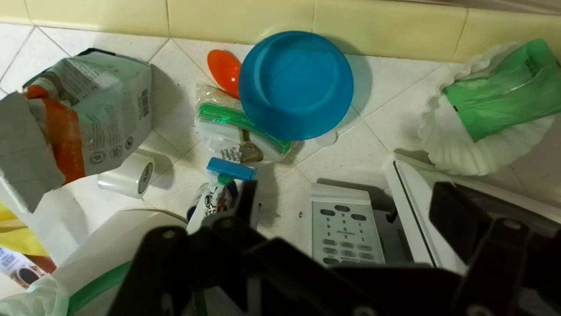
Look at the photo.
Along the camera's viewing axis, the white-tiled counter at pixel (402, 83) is 369 mm out.
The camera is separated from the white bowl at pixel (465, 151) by 386 mm.
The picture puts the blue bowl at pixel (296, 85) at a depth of 377 mm.
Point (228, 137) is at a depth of 348 mm.
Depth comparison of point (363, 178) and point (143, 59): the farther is point (363, 178).
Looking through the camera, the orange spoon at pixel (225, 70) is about 364 mm away.
